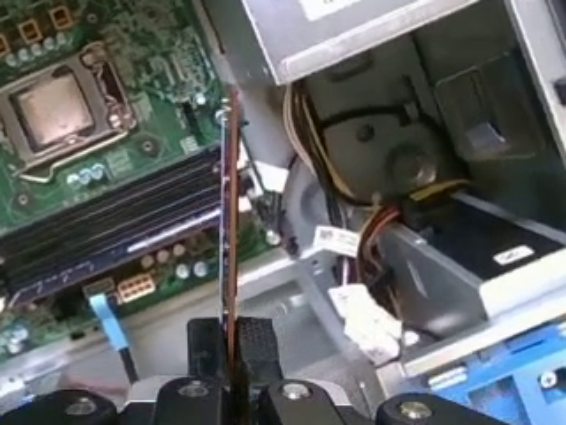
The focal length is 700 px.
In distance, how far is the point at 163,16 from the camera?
364mm

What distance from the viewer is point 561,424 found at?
0.264 m

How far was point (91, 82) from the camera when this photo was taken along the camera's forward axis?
0.361 metres

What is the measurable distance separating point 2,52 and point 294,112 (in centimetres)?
15.9

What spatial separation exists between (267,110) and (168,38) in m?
0.068

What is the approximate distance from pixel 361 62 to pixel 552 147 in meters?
0.158

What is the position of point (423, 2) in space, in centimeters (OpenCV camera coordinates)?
(4.7, -7.1, 24.0)

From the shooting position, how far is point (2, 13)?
1.149ft

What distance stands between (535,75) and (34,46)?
9.49 inches

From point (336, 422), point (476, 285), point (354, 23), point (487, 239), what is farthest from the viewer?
point (487, 239)

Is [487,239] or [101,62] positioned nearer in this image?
[487,239]

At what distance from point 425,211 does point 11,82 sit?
0.737ft

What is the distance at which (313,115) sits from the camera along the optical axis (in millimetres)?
382

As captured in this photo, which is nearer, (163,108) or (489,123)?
(489,123)

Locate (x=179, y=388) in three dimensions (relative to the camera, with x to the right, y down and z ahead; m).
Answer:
(-0.019, 0.031, 0.126)

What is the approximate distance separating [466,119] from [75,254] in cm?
22.0

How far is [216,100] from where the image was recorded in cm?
37.7

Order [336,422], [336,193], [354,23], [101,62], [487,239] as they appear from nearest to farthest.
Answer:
[336,422]
[354,23]
[487,239]
[101,62]
[336,193]

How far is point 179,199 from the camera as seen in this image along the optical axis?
14.85 inches

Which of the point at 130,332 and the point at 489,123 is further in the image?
the point at 130,332

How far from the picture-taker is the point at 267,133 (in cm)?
39.3

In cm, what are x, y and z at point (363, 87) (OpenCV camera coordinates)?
(4.4, -7.0, 39.7)

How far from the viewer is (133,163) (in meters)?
0.376
